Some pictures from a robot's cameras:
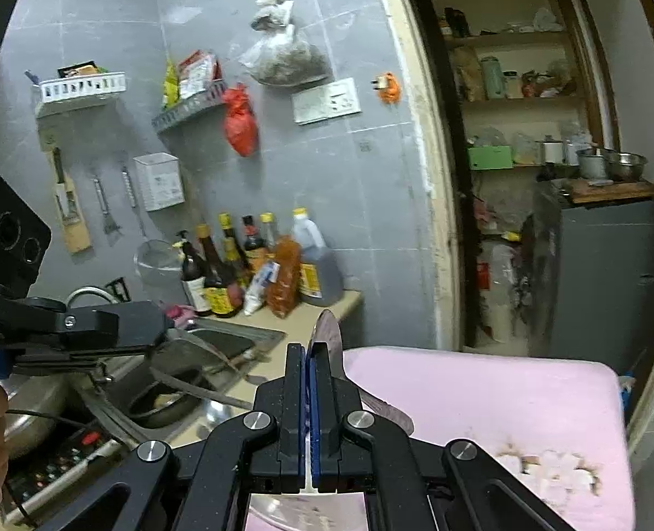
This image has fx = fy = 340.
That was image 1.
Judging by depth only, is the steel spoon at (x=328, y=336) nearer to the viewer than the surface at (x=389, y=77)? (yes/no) yes
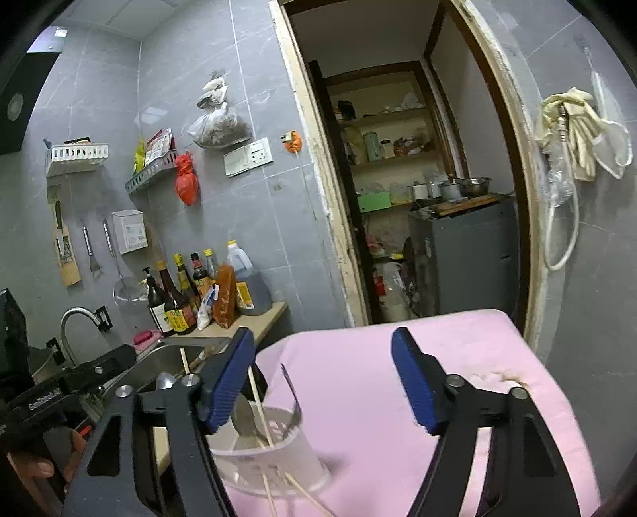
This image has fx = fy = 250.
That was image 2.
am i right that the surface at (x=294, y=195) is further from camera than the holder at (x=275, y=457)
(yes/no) yes
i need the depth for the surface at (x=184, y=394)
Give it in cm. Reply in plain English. About 6.5 cm.
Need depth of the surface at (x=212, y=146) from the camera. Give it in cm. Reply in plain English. About 65.5 cm from the camera.
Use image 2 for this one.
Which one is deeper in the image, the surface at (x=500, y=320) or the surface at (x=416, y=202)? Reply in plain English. I think the surface at (x=416, y=202).
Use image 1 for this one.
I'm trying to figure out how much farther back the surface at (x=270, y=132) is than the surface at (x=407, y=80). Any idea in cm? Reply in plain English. That's about 20.5 cm.
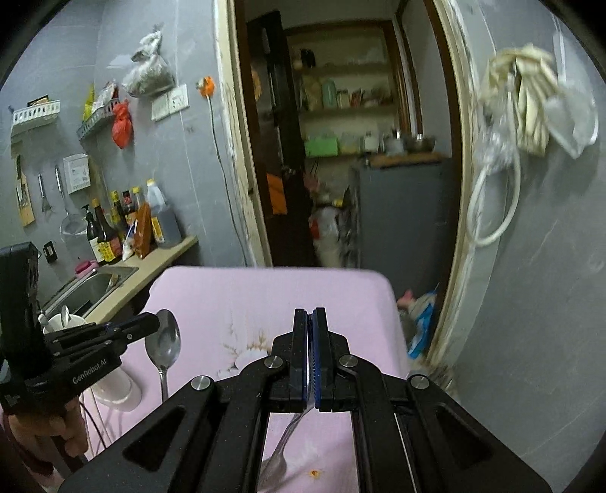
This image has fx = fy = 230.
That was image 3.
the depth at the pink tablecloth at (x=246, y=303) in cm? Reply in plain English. The pink tablecloth at (x=246, y=303) sits about 40.6 cm away.
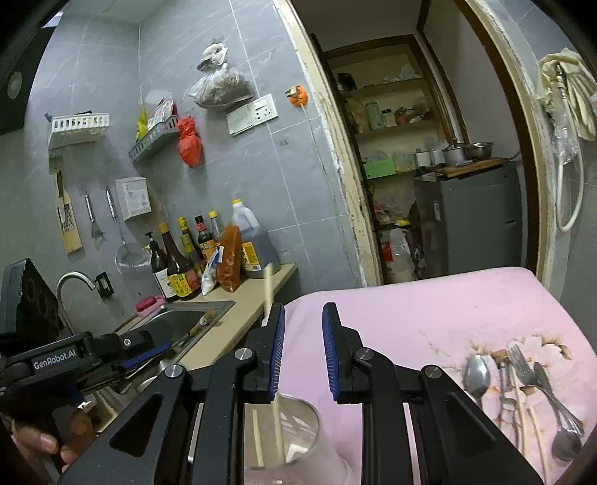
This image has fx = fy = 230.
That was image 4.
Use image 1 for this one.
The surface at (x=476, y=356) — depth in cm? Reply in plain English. It's 52.5 cm away.
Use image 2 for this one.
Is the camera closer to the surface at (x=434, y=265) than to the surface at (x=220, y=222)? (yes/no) no
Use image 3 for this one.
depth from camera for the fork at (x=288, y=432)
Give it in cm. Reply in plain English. It's about 19.5 cm away.
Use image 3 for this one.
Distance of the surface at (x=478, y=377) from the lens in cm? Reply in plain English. Somewhere near 60.1 cm.
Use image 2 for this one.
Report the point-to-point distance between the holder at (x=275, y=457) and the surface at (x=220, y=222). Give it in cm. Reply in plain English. I get 78.1 cm.
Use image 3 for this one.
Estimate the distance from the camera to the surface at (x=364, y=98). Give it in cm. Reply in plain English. The surface at (x=364, y=98) sits about 149.3 cm away.
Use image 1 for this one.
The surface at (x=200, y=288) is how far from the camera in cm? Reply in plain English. It's roughly 90.4 cm from the lens.
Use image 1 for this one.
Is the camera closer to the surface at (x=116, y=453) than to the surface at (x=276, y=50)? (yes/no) yes
